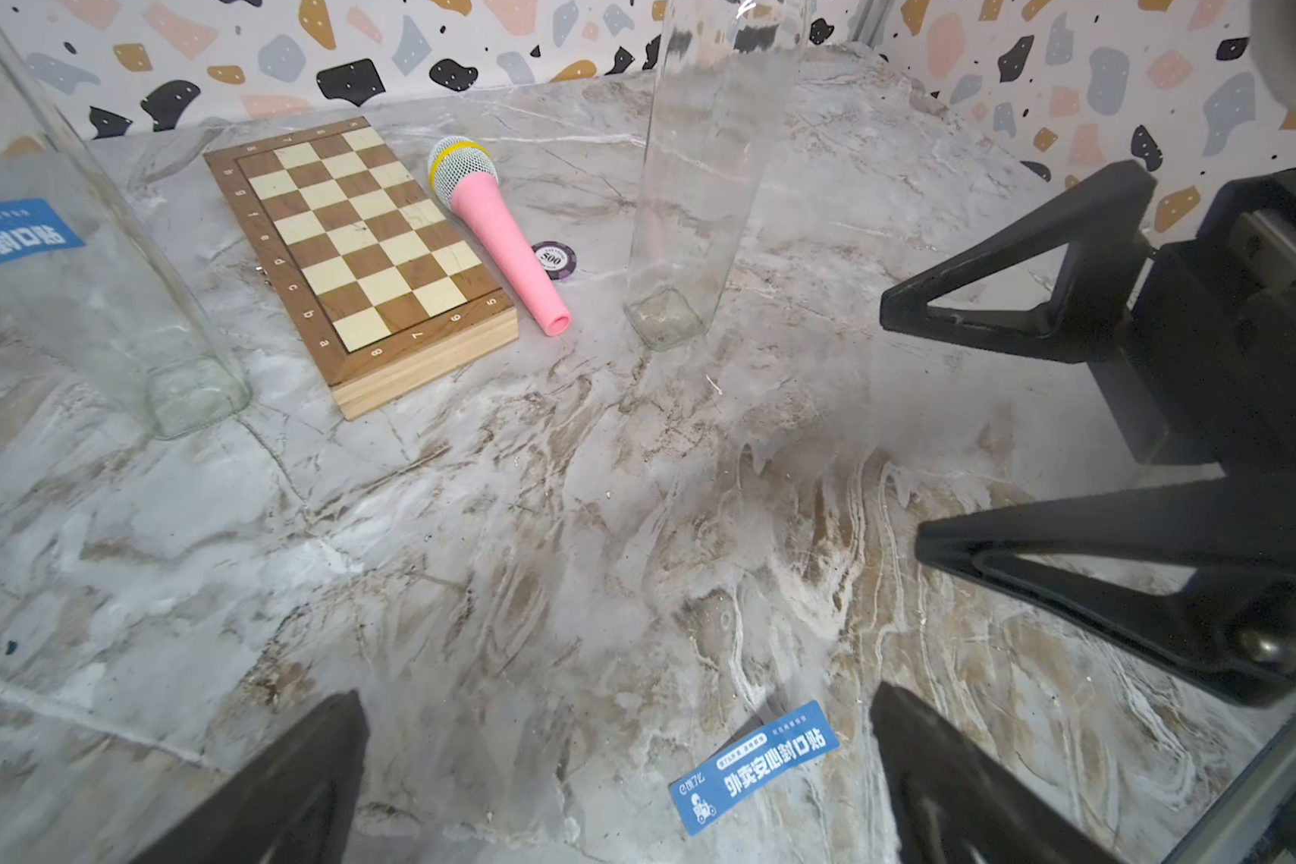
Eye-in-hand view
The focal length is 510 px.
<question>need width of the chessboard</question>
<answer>~11.9 centimetres.</answer>
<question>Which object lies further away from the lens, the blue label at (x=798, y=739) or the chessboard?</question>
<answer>The chessboard.</answer>
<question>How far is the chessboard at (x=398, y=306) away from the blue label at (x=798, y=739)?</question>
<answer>~31.9 centimetres.</answer>
